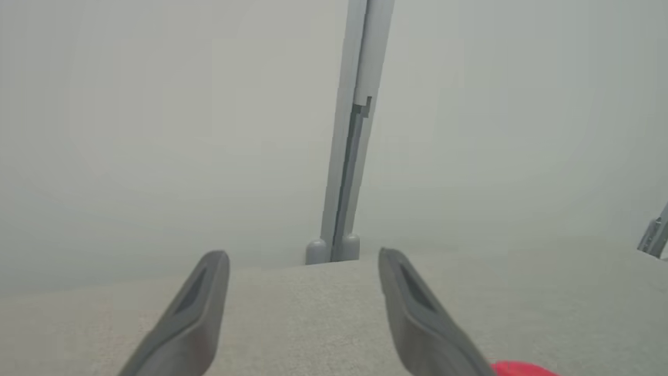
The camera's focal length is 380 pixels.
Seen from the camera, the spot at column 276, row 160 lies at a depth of 62.6 centimetres.
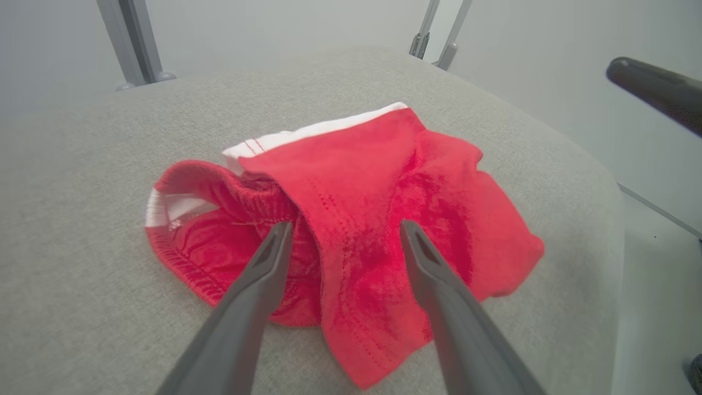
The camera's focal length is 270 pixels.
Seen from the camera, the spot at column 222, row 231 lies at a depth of 14.1 centimetres.
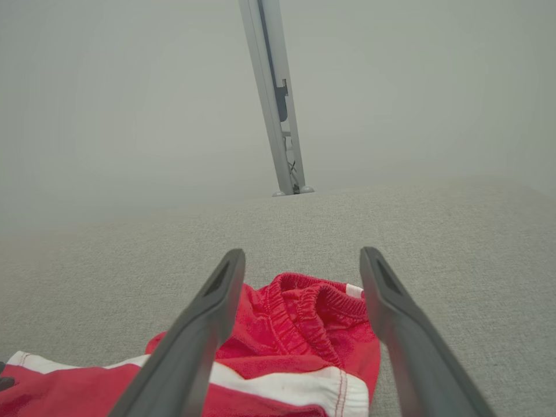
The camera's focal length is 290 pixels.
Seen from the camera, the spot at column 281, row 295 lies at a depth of 21.4 centimetres.
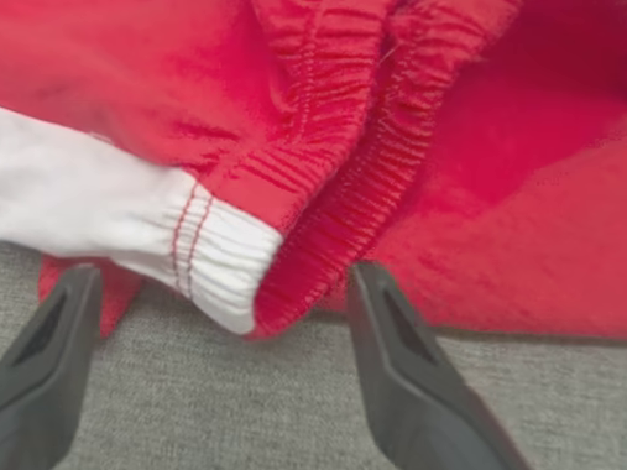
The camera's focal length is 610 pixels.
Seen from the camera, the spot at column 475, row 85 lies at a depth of 14.8 centimetres.
